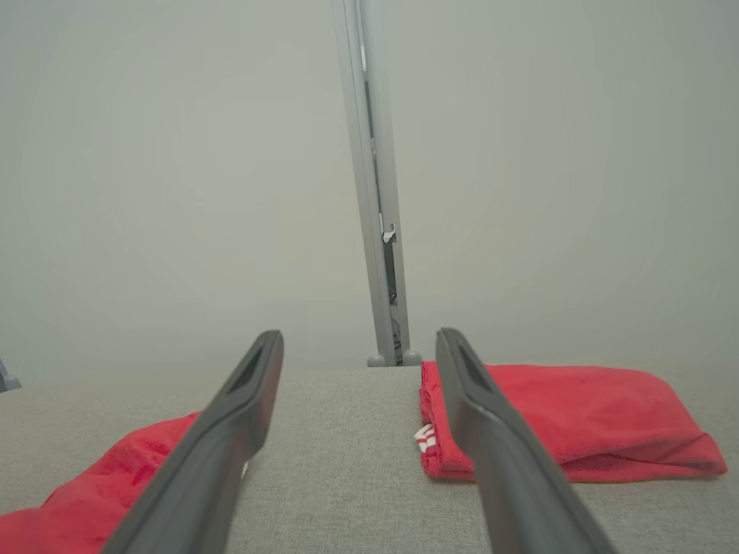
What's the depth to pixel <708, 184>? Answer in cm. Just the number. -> 63.2
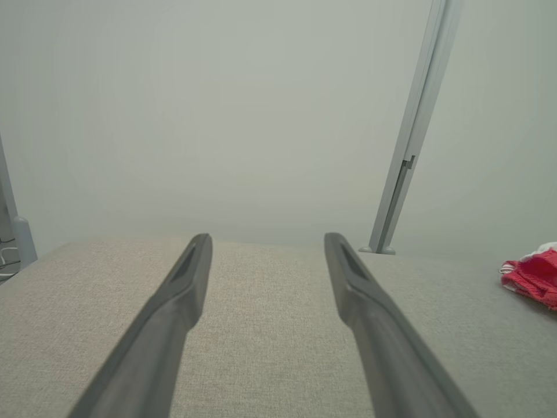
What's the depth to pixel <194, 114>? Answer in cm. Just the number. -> 66.0
